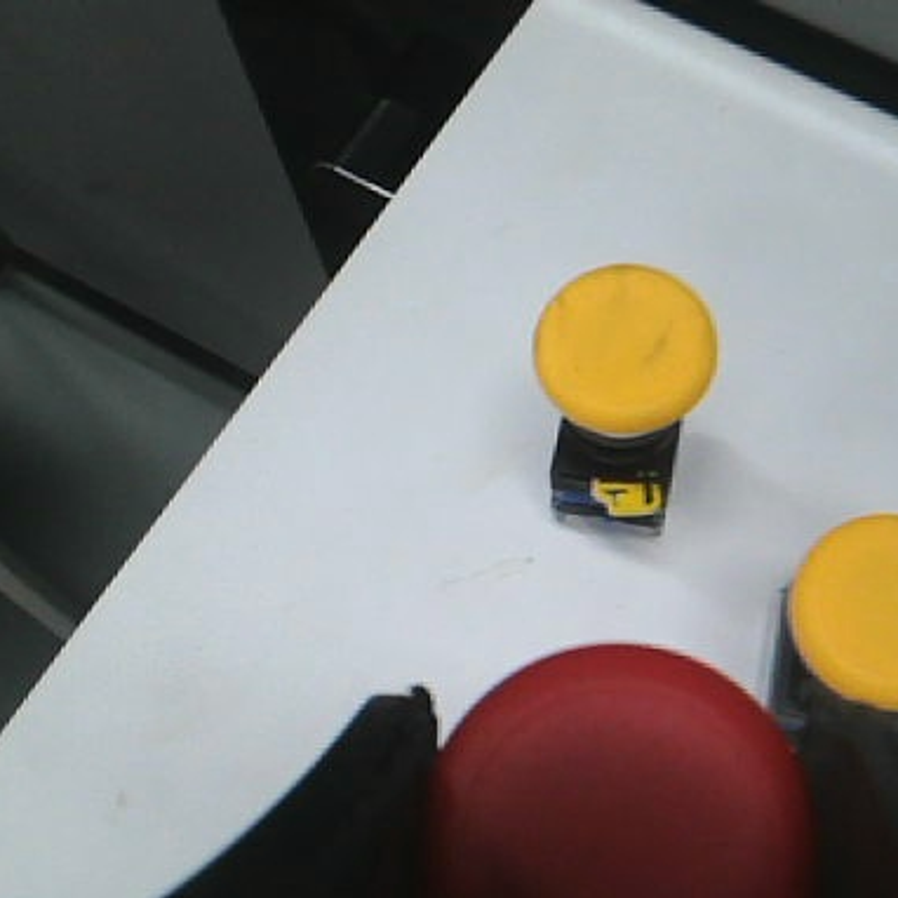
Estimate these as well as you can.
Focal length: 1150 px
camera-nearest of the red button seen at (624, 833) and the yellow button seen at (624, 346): red button
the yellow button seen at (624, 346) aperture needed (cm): 3.7
